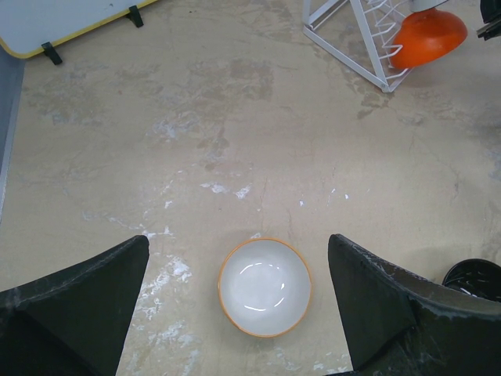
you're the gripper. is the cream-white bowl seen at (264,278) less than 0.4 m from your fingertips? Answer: Yep
